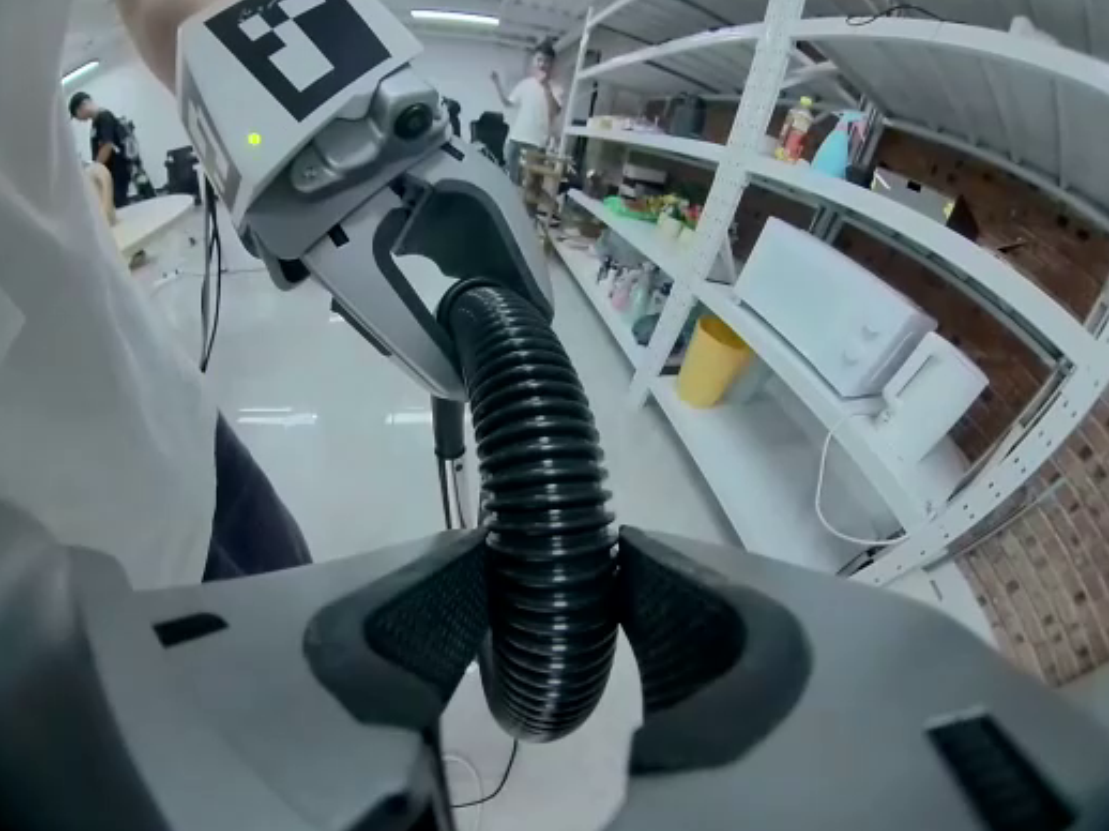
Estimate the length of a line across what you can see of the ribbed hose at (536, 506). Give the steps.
True span ≈ 4.2 cm
Edge pixels: (485, 513), (609, 498)
Apparent span = √((609 − 485)² + (513 − 498)²) = 125 px
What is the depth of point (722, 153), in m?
0.82
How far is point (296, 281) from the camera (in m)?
0.13
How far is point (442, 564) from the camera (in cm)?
7.8
